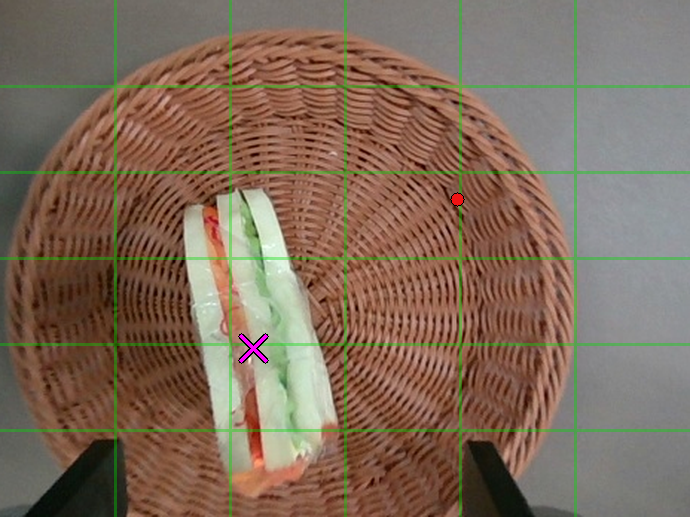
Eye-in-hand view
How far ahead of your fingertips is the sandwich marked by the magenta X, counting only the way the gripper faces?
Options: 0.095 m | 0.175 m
0.095 m
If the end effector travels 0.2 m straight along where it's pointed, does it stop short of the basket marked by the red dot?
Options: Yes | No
No
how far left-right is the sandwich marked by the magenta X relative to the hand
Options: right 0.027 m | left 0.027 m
left 0.027 m
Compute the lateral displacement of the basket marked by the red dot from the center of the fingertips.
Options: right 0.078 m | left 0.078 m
right 0.078 m
